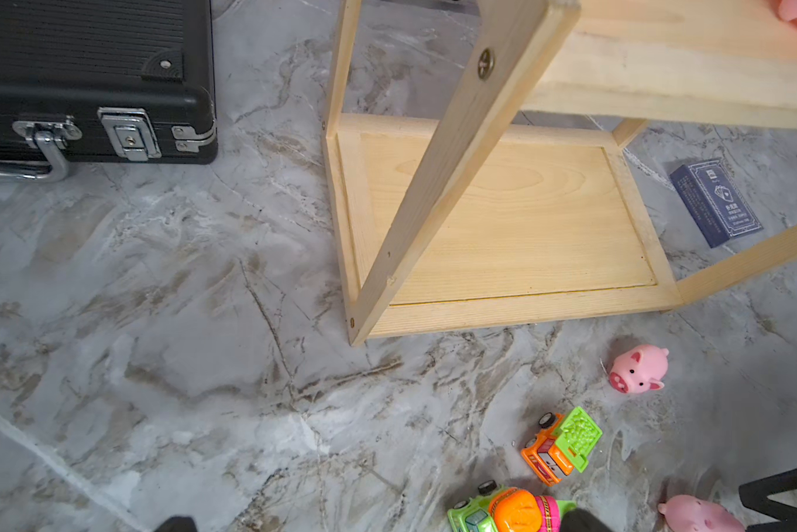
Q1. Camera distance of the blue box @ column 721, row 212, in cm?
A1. Approximately 41.0 centimeters.

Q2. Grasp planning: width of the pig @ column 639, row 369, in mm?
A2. Approximately 42 millimeters.

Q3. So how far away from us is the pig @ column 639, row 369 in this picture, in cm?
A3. Approximately 31.1 centimeters.

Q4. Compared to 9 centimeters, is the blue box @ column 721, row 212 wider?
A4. No.

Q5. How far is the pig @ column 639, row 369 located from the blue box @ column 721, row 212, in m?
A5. Approximately 0.228 meters.

